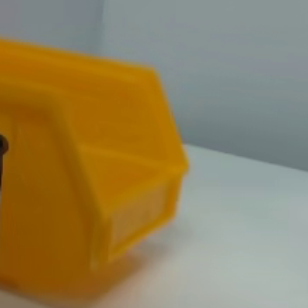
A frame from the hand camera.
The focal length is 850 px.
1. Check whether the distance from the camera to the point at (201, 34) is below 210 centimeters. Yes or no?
yes
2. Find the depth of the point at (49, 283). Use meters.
0.474 meters
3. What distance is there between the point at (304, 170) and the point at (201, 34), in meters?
0.190 meters
